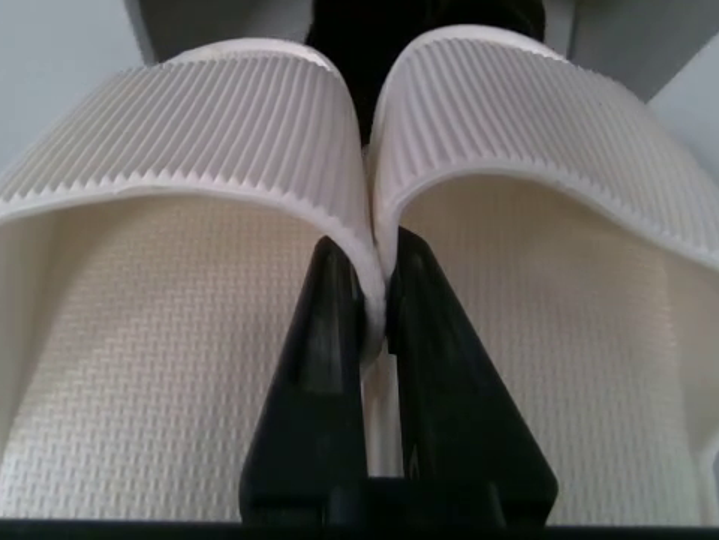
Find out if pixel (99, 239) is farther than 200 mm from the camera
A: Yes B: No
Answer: B
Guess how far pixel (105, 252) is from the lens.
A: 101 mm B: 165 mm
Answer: B
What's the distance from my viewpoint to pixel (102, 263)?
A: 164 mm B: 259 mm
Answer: A
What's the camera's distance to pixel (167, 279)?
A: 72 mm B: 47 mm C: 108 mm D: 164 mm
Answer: D
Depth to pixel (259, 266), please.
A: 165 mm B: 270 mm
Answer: A
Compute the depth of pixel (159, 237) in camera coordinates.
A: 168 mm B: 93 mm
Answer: A
